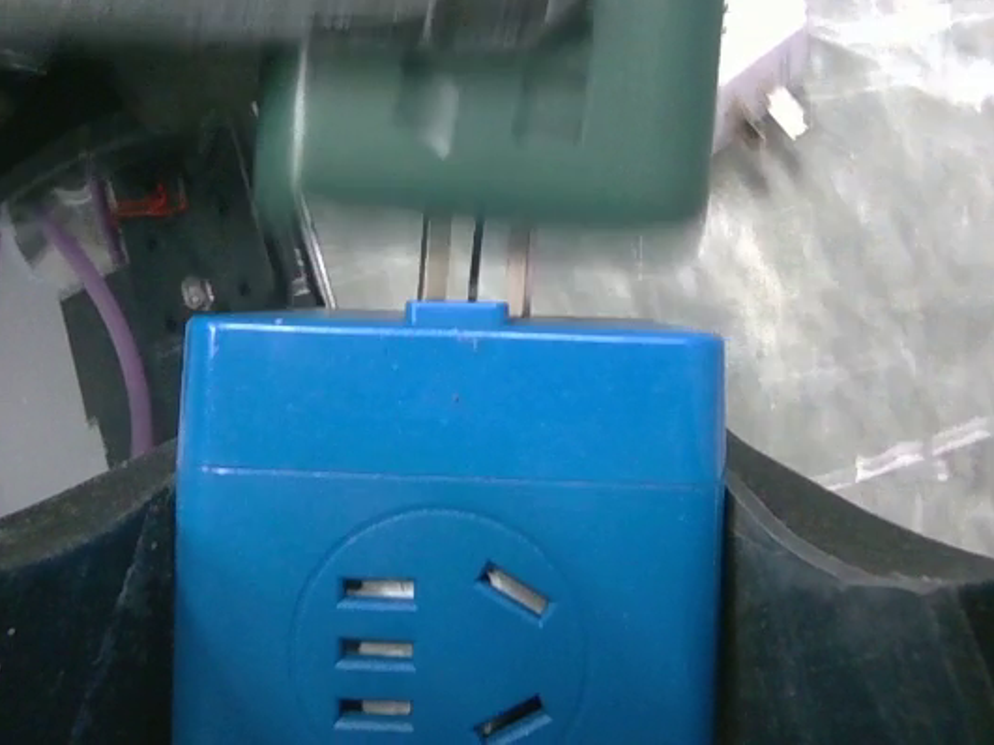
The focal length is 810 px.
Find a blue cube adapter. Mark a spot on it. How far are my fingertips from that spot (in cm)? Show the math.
Where the fingertips would meet: pixel (471, 394), depth ≈ 14.9 cm
Blue cube adapter: pixel (452, 463), depth ≈ 8.7 cm
Ahead = object depth − fingertip depth = 8.7 − 14.9 = -6.2 cm
Right of the fingertips ≈ 0.0 cm
Down from the fingertips ≈ 0.0 cm
Straight-line distance = √(ahead² + right² + down²) = √((-6.2)² + 0.0² + 0.0²) = 6.2 cm
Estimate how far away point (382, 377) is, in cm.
8.8
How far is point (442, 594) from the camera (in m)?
0.086
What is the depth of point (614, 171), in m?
0.099
